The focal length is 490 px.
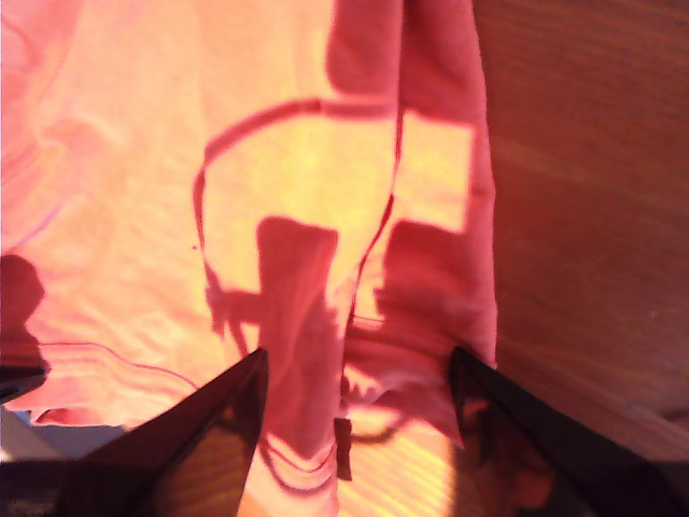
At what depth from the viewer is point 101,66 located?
0.16m

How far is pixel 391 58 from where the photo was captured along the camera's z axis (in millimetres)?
116

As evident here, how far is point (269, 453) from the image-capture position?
0.518 ft

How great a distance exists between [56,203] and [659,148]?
0.654 feet

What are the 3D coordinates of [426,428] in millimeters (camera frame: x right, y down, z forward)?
(22, 50, 144)

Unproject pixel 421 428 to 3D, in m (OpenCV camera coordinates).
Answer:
(0.021, 0.050, 0.145)

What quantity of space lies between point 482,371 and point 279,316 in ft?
0.21

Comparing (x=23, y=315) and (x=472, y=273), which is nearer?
(x=472, y=273)

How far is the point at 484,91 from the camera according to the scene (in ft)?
0.38

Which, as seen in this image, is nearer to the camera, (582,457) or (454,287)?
(582,457)

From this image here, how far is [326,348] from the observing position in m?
0.14

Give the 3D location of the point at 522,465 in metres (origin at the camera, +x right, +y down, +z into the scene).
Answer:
(0.031, 0.038, 0.090)

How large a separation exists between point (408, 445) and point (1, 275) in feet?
0.57

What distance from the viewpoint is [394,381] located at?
0.461ft

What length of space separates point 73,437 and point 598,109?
11.97 inches

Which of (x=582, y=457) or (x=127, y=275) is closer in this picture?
(x=582, y=457)

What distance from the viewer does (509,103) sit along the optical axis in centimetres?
11.5

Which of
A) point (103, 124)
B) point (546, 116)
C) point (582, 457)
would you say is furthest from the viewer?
point (103, 124)

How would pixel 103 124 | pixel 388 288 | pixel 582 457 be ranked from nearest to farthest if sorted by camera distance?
pixel 582 457 → pixel 388 288 → pixel 103 124

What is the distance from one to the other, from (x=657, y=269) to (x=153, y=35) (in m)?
0.15

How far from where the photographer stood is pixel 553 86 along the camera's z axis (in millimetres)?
110

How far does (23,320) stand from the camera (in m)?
0.20

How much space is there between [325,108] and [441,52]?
0.03m
